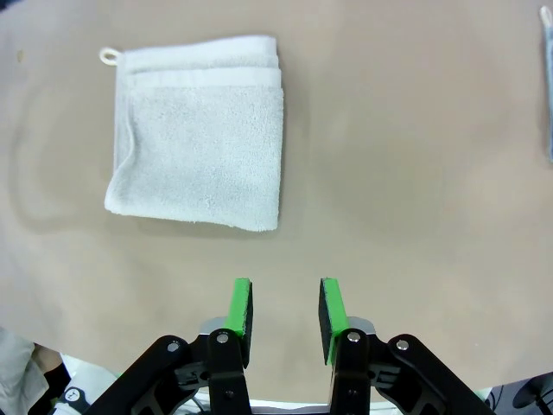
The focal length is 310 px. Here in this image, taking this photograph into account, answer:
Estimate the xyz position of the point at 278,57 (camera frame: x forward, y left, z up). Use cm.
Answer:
(28.1, 0.0, 15.4)

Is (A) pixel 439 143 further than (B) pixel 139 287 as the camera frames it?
No

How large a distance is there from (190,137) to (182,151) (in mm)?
18

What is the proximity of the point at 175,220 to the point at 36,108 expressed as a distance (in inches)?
10.14

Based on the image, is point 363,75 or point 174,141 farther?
point 174,141

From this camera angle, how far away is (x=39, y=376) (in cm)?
103.1

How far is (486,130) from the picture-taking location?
0.911 ft

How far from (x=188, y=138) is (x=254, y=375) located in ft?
1.035

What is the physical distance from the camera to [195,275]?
353 mm

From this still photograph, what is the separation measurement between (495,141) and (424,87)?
10.3 cm

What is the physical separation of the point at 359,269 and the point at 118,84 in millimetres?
337

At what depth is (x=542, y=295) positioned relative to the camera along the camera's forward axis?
324mm

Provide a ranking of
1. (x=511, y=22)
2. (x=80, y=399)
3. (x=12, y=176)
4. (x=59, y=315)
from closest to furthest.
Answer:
(x=511, y=22), (x=12, y=176), (x=59, y=315), (x=80, y=399)

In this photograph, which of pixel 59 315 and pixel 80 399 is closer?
pixel 59 315

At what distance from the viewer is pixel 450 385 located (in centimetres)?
7.7

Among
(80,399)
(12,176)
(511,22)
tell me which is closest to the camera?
(511,22)

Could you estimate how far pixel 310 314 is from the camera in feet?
1.164

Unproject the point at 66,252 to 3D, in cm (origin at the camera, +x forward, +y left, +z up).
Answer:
(36.5, 29.6, -5.2)

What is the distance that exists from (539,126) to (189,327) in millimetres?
504

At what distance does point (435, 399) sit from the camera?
77 millimetres

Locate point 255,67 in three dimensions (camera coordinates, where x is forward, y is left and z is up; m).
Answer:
(0.281, 0.022, 0.143)

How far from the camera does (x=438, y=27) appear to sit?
25.3 centimetres

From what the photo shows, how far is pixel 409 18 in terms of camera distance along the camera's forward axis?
25.5 centimetres
